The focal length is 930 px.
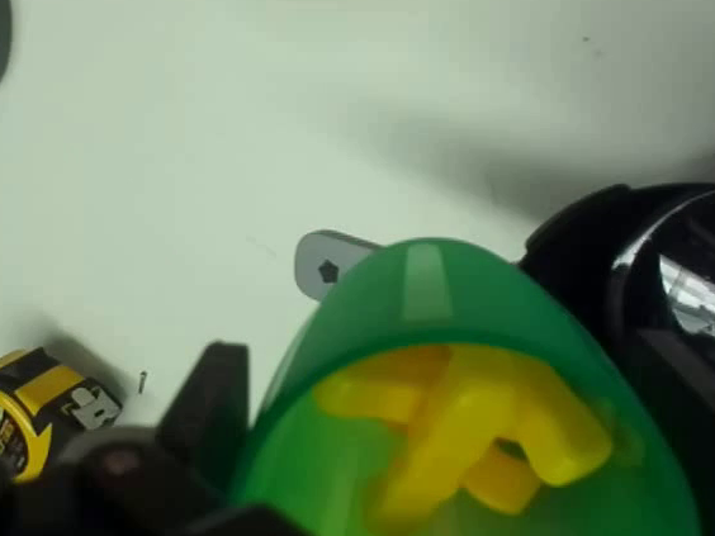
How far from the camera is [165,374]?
46.0 centimetres

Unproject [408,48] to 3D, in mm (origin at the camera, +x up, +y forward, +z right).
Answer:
(80, 342, 18)

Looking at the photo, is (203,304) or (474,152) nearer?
(474,152)

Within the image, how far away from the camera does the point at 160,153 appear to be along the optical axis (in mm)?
417

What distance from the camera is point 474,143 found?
0.341 metres

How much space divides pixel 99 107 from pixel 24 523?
0.345 metres

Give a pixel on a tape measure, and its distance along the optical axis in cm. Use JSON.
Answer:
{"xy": [38, 412], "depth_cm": 44.9}

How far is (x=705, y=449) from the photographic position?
0.451ft

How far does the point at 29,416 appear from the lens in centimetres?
44.9

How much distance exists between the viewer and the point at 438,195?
0.354 m

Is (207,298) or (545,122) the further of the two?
(207,298)

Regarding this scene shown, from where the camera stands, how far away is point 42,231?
0.474m

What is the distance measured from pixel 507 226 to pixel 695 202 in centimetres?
12.1

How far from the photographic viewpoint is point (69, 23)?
1.381 ft

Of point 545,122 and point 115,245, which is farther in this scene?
point 115,245

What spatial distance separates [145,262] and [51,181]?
0.070 metres

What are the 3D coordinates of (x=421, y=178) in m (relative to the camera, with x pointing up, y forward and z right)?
(0.034, 0.355, 0.023)

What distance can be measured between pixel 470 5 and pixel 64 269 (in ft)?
0.850
